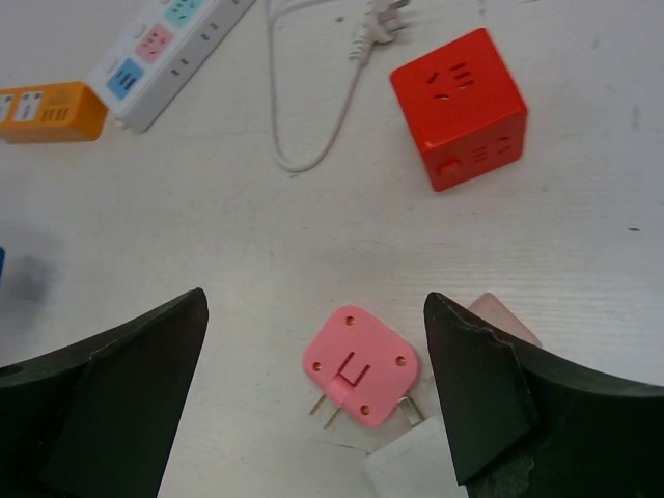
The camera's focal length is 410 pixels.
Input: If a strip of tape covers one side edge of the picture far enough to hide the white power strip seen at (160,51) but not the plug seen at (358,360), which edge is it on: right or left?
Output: Left.
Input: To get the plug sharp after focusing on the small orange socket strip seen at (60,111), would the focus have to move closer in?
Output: Yes.
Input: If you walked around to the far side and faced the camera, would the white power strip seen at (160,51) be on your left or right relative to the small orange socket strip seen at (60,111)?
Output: Left.
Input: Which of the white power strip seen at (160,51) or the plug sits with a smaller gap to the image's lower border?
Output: The plug.
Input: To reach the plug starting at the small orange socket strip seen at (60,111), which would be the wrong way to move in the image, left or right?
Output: Left.
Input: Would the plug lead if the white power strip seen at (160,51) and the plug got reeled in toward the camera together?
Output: Yes.
